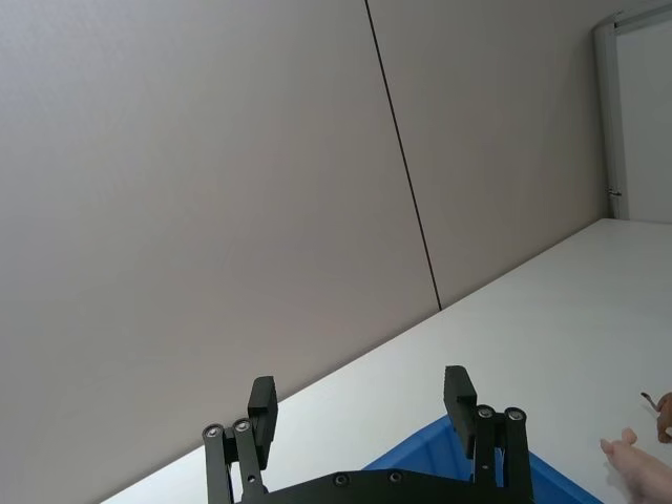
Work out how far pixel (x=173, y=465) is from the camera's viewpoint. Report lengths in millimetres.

497

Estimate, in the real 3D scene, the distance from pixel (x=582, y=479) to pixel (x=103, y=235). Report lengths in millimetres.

519

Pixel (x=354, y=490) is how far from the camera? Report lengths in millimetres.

127

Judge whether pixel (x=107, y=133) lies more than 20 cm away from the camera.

yep

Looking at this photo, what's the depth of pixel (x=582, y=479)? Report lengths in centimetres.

35.0

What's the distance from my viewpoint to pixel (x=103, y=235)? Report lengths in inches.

17.6

